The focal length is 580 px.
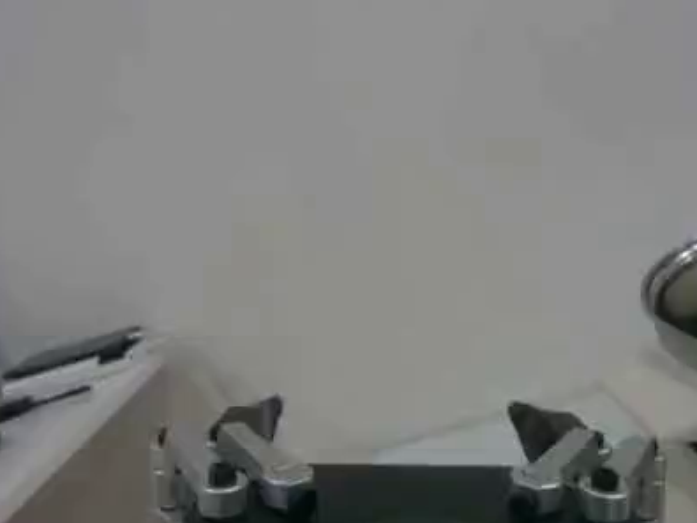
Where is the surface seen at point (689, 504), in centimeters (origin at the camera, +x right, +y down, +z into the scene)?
(18.5, 13.2, 30.6)

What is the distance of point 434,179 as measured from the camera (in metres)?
0.670

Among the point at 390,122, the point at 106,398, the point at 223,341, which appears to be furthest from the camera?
the point at 223,341

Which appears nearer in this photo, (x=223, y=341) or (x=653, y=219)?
(x=653, y=219)

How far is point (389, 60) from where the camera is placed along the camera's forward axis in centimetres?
64.8

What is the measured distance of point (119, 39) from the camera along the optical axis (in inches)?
26.77

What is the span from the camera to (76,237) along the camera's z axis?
73.6 cm

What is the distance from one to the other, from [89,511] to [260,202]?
50.4 cm

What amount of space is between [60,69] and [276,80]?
0.258 m

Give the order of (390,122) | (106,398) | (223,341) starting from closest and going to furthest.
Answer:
(106,398)
(390,122)
(223,341)

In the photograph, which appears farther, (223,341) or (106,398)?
(223,341)

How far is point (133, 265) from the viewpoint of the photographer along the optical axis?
0.736m

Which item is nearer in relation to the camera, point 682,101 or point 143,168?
point 682,101

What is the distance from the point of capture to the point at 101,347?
69.7cm

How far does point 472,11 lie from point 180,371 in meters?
0.557

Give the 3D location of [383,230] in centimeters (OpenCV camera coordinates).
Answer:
(4.3, -3.6, 69.0)

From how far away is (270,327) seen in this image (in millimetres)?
732

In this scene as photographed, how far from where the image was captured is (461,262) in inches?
27.04

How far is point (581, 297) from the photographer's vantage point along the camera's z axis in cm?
67.7

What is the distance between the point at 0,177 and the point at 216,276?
29.3cm

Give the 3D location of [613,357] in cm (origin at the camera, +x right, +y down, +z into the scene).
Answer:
(31.9, 11.6, 68.6)

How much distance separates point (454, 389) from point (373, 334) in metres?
0.122

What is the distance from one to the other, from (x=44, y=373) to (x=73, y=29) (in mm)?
402
